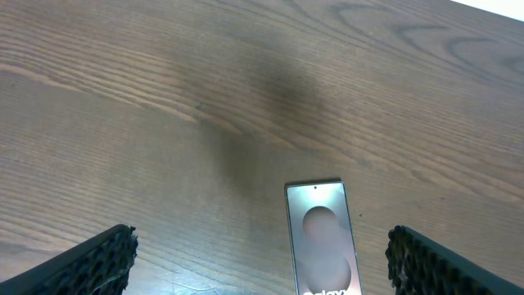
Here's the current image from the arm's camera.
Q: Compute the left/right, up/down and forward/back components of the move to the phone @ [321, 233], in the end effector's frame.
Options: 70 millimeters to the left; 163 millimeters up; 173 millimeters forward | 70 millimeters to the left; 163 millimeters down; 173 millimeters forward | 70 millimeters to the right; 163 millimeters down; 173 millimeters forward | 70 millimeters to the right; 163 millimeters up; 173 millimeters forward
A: 70 millimeters to the right; 163 millimeters down; 173 millimeters forward
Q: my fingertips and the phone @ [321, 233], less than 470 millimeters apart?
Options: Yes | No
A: Yes
